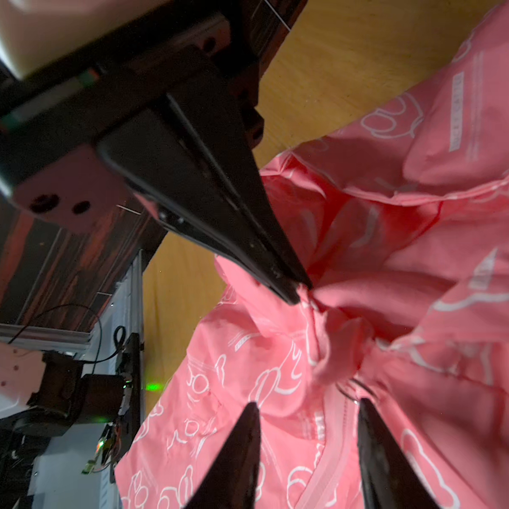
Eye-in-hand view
how far to strafe and how far to raise or lower to aim at the zipper at <328, 462>
[meters]
Answer: 0.018 right, then 0.092 down
Would moving the gripper 0.017 m in its pointing direction leave it still before the zipper at <328, 462>? Return a boolean.
Answer: true
